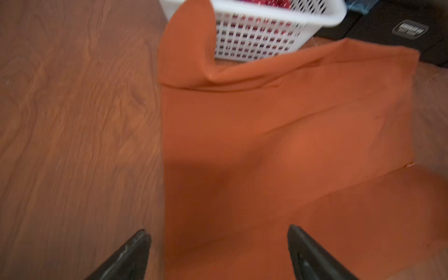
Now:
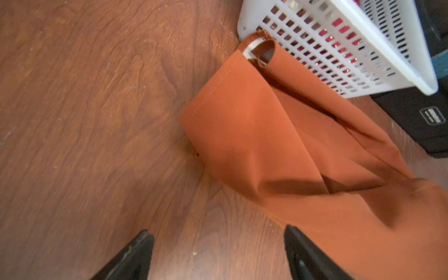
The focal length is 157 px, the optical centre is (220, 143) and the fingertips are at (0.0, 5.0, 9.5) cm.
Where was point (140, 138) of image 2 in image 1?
[127, 144]
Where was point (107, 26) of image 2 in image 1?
[96, 87]
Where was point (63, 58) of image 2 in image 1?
[77, 115]
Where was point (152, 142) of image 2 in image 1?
[135, 144]
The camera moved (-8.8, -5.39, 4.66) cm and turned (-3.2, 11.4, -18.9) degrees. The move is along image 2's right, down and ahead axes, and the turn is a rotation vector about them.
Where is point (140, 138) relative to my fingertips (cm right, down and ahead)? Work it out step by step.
Match in image 1: (127, 144)
Lens distortion: small
Corrected for the turn = (127, 144) rotated by (3.2, -11.4, 18.9) degrees = (85, 94)
Disparity in x = 85 − 140 = -55 px
Pixels from centre = 85 − 220 = -135 px
Depth = (focal length × move right − pixels from centre × move ahead) ÷ disparity = (157 × (-8.8) − (-135) × 4.66) ÷ (-55) = (-1381.6 − (-629.1)) ÷ (-55) = -752.5 ÷ (-55) = 13.7 cm
Right of the camera = (x − centre x) × depth ÷ focal length = (140 − 220) × 13.7 ÷ 157 = -7.0 cm
Down from the camera = (y − centre y) × depth ÷ focal length = (138 − 143) × 13.7 ÷ 157 = -0.4 cm
Offset = (right, down, depth) − fingertips = (-7.0, -0.4, 13.7) − (0.0, 5.0, 9.5) = (-7.0, -5.4, 4.2) cm
Would the fingertips close on that exact spot? no
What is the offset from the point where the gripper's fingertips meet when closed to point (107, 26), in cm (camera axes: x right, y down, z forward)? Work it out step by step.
Match in image 1: (96, 87)
Lens distortion: small
Corrected for the turn = (96, 87) rotated by (3.2, -11.4, 18.9) degrees = (65, 13)
Disparity in x = 65 − 107 = -42 px
Pixels from centre = 65 − 220 = -155 px
Depth = (focal length × move right − pixels from centre × move ahead) ÷ disparity = (157 × (-8.8) − (-155) × 4.66) ÷ (-42) = (-1381.6 − (-722.3)) ÷ (-42) = -659.3 ÷ (-42) = 15.7 cm
Right of the camera ≈ -11.4 cm
Down from the camera ≈ -11.1 cm
Offset = (right, down, depth) − fingertips = (-11.4, -11.1, 15.7) − (0.0, 5.0, 9.5) = (-11.4, -16.1, 6.2) cm
Would the fingertips close on that exact spot? no
